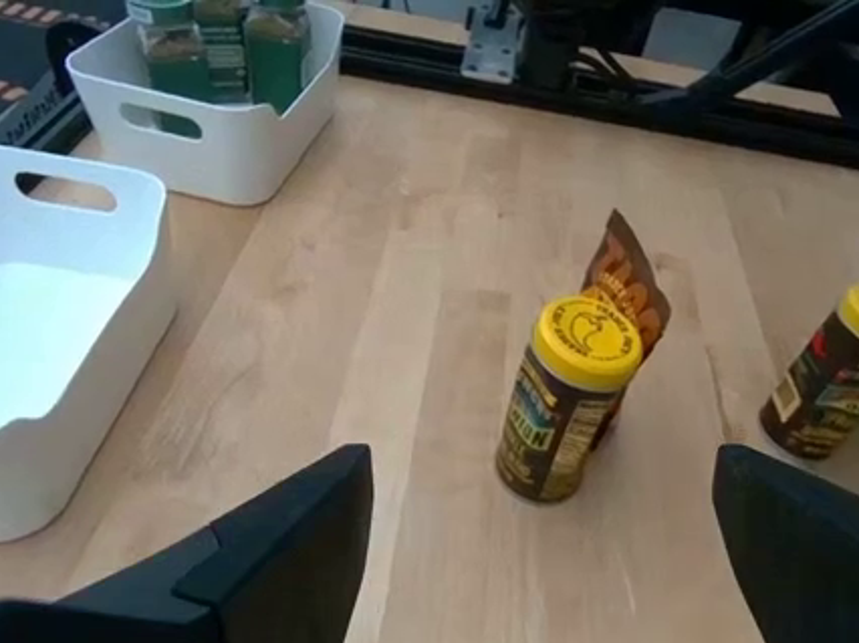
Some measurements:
Query: If this picture were projected onto a translucent screen, which side would the yellow-lidded jar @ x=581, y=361 be on for someone watching from behind it: right or left?
Result: left
Query: Suppose the yellow-lidded jar gets nudged to the left in the picture; would it end up more centred?
Result: yes
Query: Should a rope on the white tray @ x=3, y=305 be pulled leftwards to centre it in the frame?
Result: no
